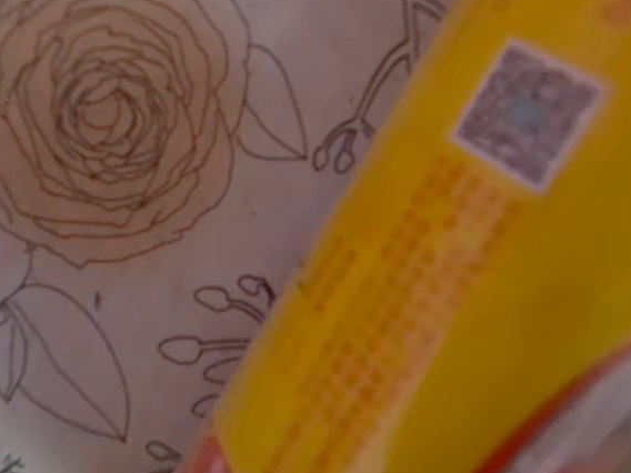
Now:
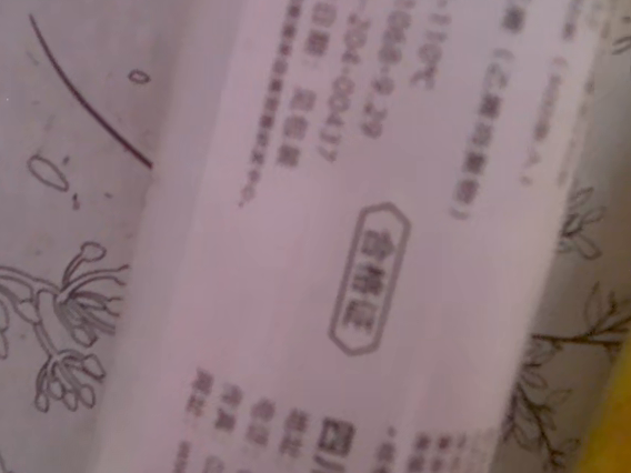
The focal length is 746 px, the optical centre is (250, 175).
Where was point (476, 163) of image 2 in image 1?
moved
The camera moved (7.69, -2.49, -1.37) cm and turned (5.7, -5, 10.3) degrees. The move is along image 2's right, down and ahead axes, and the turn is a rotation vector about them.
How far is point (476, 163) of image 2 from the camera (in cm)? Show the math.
Same point in image 1: it moved, so can't triangulate
Estimated depth ≈ 7.1 cm
